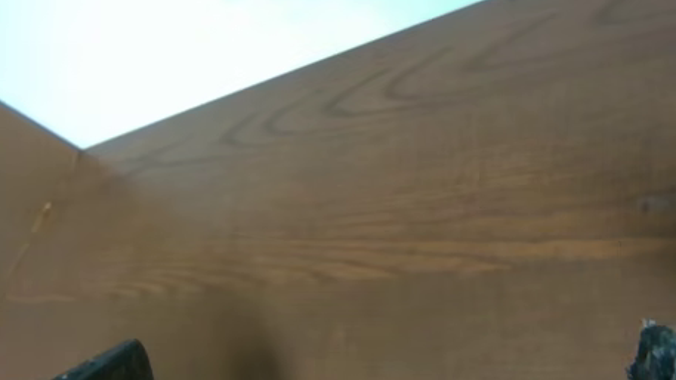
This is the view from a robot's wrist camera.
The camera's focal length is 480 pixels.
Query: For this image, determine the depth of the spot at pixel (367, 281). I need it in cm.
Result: about 45.3cm
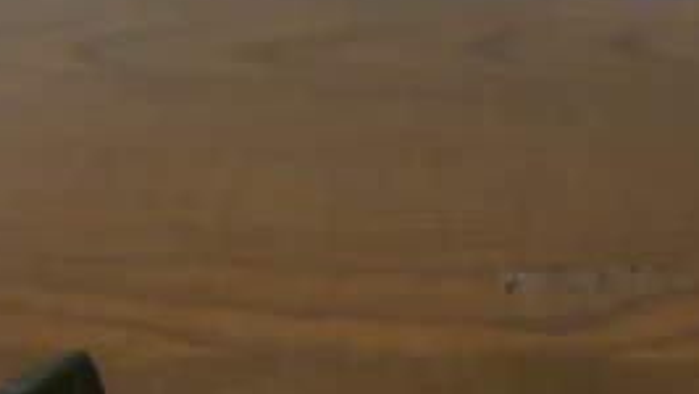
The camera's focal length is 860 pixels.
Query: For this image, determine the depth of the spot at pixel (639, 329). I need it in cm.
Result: about 32.5cm
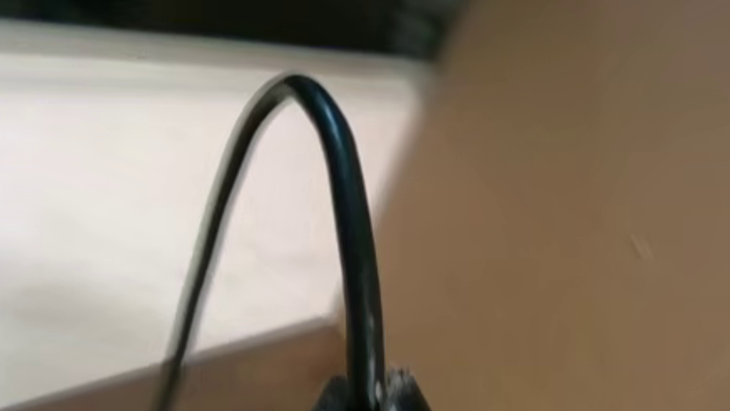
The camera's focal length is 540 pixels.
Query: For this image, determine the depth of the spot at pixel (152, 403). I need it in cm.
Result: about 59.6cm
